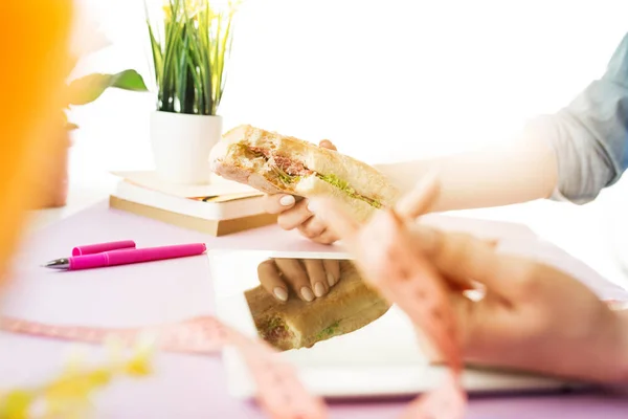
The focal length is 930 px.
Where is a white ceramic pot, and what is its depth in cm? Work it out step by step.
Pixel: (183, 146)
Opposite edges: (181, 183), (185, 114)
Span in the image = sqrt((185 - 181)^2 + (183 - 114)^2) = 69 px
Real span ≈ 8.0 cm
Depth = focal length * real span / span in the image = 930 * 8.0 / 69 = 107.8 cm
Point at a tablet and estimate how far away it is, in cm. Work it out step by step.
Pixel: (353, 351)
Opposite edges: (218, 304), (579, 386)
Span in the image = sqrt((579 - 218)^2 + (386 - 304)^2) = 370 px
Real span ≈ 22.2 cm
Depth = focal length * real span / span in the image = 930 * 22.2 / 370 = 55.8 cm
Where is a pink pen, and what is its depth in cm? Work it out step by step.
Pixel: (126, 256)
Opposite edges: (46, 266), (205, 247)
Span in the image = sqrt((205 - 46)^2 + (266 - 247)^2) = 160 px
Real span ≈ 13.6 cm
Depth = focal length * real span / span in the image = 930 * 13.6 / 160 = 79.0 cm
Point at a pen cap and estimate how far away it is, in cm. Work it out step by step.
Pixel: (103, 247)
Opposite edges: (72, 251), (134, 243)
Span in the image = sqrt((134 - 72)^2 + (251 - 243)^2) = 63 px
Real span ≈ 5.4 cm
Depth = focal length * real span / span in the image = 930 * 5.4 / 63 = 79.7 cm
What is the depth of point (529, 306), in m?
0.52
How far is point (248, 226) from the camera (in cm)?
101.1
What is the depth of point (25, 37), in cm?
39.0
